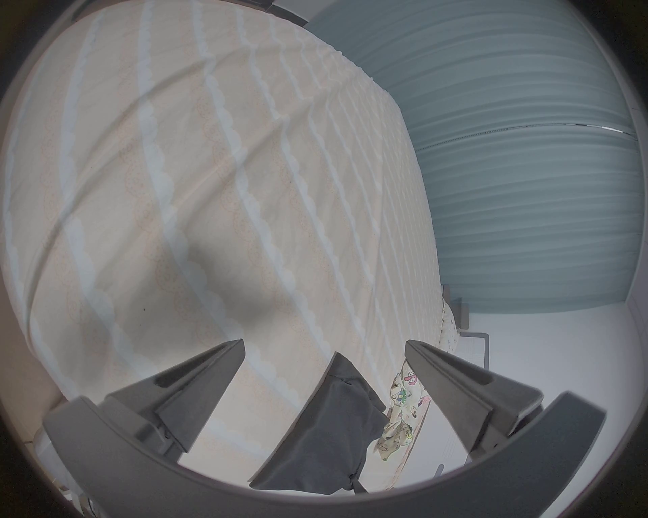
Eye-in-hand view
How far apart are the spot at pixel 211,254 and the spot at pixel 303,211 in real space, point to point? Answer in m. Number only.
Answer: 0.116
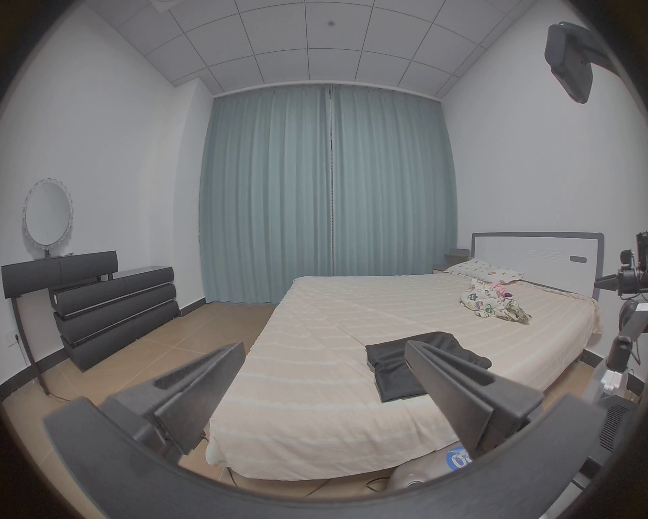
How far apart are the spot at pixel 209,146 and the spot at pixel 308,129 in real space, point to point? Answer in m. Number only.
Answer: 1.305
